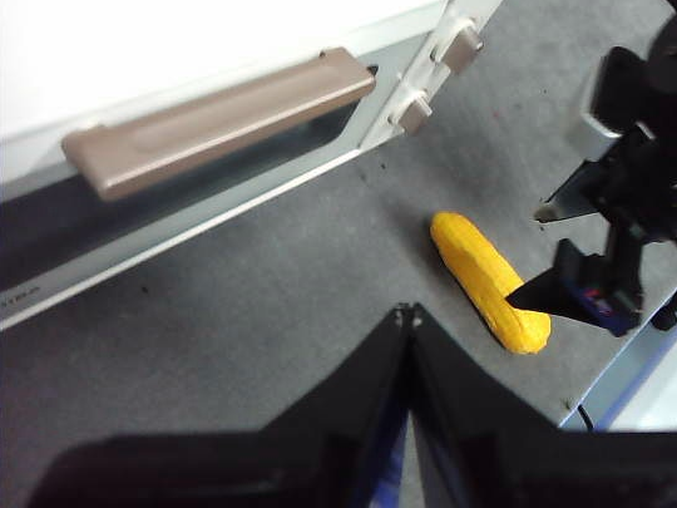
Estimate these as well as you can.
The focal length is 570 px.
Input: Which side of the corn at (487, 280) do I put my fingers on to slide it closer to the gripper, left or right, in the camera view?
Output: right
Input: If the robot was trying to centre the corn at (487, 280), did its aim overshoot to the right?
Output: no
